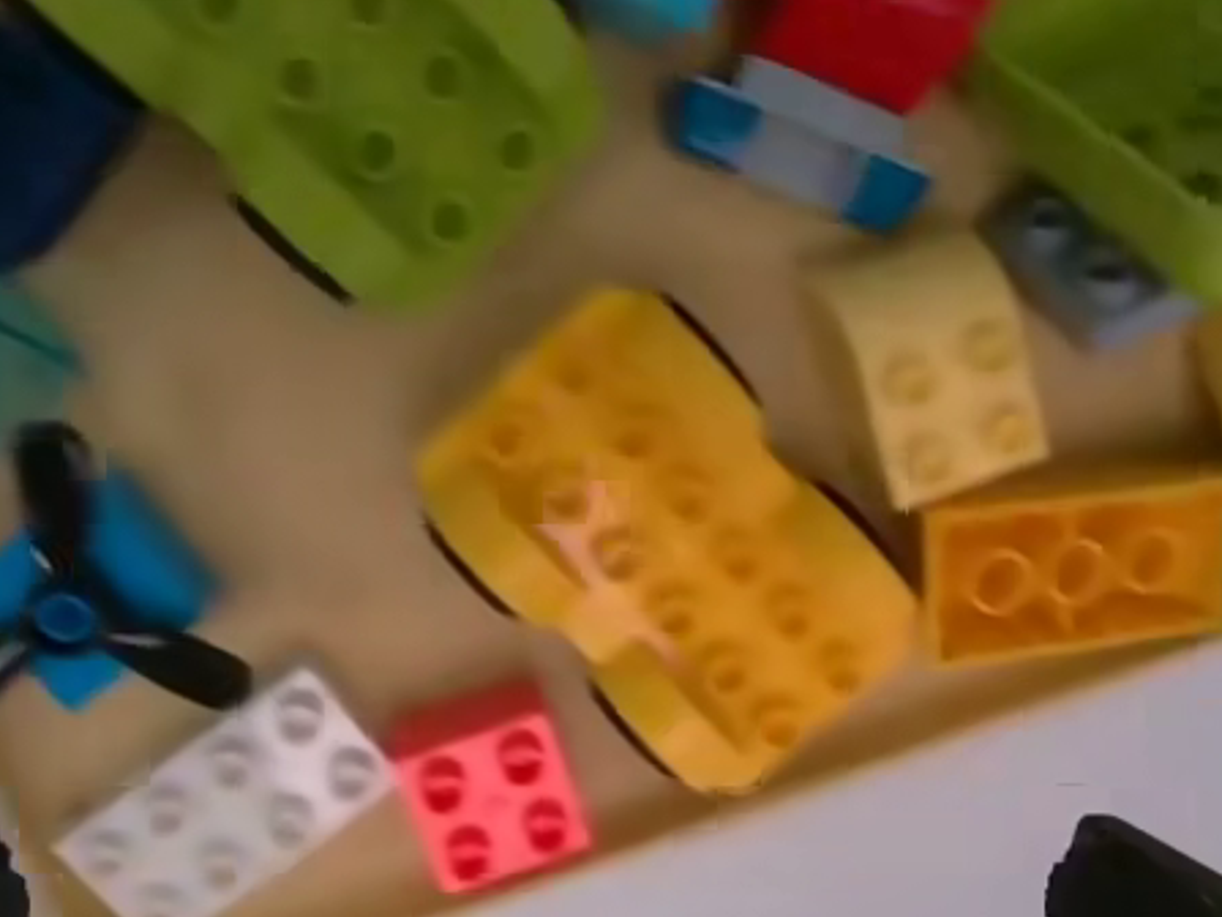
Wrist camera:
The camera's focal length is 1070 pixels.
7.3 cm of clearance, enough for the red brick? Yes.
